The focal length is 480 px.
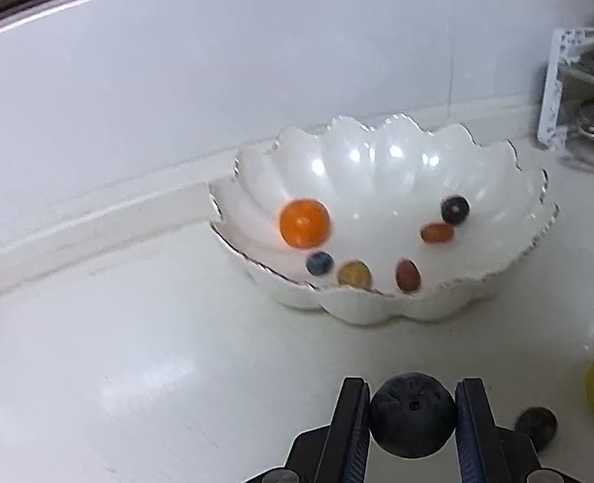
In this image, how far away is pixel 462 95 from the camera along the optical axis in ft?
1.81

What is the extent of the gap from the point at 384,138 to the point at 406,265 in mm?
185

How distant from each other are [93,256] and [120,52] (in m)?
0.21

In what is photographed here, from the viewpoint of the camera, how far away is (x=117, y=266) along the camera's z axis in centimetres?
45.5

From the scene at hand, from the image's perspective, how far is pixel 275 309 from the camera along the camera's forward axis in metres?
0.38

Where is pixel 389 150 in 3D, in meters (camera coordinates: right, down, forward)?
(0.096, -0.097, 0.494)

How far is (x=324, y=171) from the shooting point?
491mm

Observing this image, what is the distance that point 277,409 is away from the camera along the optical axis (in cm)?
29.8

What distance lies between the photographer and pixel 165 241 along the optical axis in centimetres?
48.1

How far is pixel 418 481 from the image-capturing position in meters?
0.24

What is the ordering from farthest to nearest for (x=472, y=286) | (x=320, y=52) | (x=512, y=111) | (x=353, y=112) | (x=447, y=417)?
(x=512, y=111) > (x=353, y=112) > (x=320, y=52) > (x=472, y=286) > (x=447, y=417)

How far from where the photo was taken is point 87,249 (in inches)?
18.45

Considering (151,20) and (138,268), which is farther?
(138,268)

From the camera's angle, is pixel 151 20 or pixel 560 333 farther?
pixel 151 20

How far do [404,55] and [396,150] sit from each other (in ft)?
0.38

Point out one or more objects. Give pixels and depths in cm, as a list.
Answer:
- white scalloped bowl (387, 164): 49.3 cm
- orange fruit (305, 222): 40.9 cm
- dark blueberry (411, 417): 10.5 cm

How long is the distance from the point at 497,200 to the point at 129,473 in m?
0.38

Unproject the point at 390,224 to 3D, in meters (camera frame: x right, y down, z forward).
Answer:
(0.088, -0.017, 0.443)
